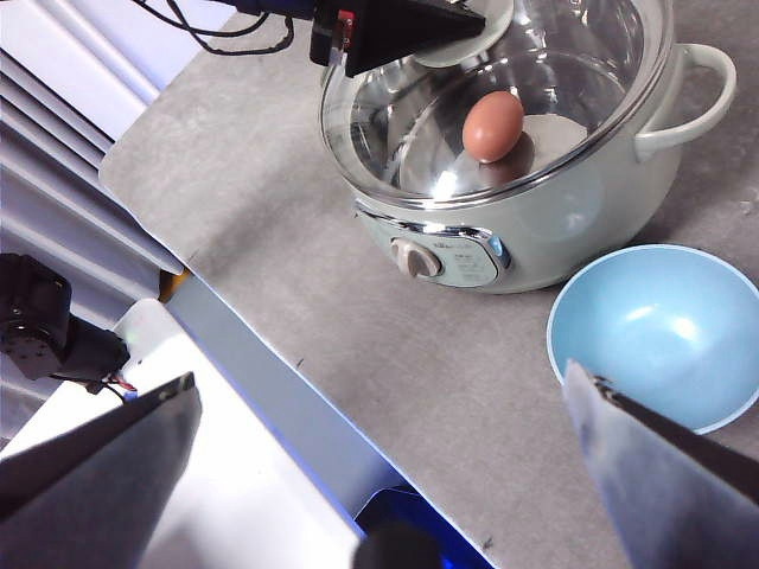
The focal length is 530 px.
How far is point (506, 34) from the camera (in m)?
0.440
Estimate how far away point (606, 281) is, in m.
0.355
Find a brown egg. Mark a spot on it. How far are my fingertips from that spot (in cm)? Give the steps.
Where the fingertips would meet: pixel (388, 385), depth ~ 13.4 cm
Brown egg: pixel (492, 126), depth ~ 39.8 cm
Ahead = object depth - fingertip depth = 39.8 - 13.4 = 26.4 cm
Right of the fingertips ~ 7.7 cm
Down from the fingertips ~ -14.2 cm
Straight-line distance = sqrt(ahead**2 + right**2 + down**2) = sqrt(26.4**2 + 7.7**2 + (-14.2)**2) = 30.9 cm
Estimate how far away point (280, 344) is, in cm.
49.8
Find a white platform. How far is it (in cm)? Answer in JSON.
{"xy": [238, 475], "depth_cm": 45.4}
